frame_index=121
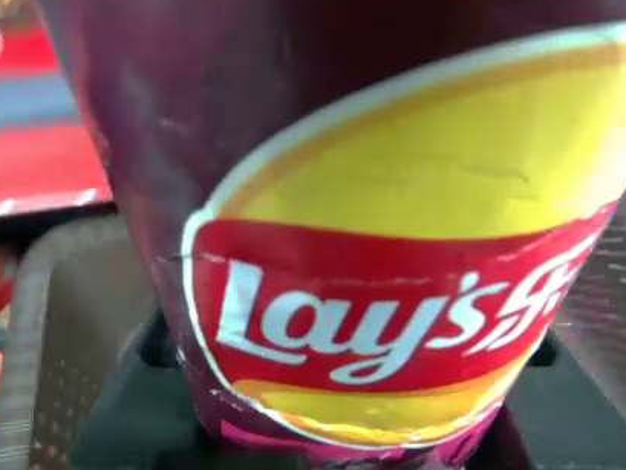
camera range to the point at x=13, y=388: 217 millimetres
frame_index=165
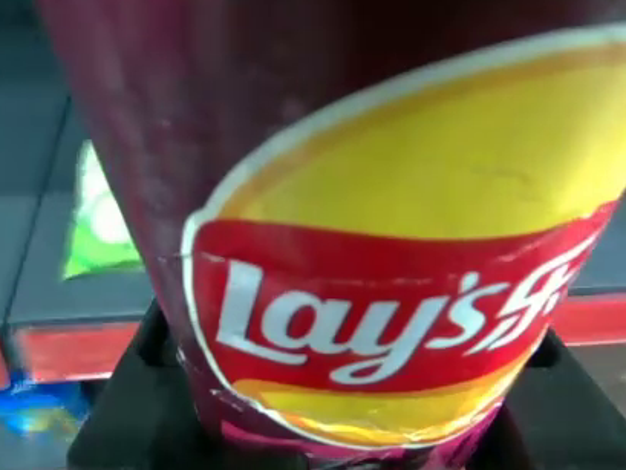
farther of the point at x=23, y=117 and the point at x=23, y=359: The point at x=23, y=117
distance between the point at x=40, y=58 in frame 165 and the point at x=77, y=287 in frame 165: 263 millimetres
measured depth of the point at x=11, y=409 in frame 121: 211 millimetres
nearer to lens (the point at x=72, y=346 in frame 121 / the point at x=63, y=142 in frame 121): The point at x=63, y=142 in frame 121
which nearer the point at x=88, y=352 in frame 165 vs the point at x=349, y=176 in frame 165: The point at x=349, y=176 in frame 165
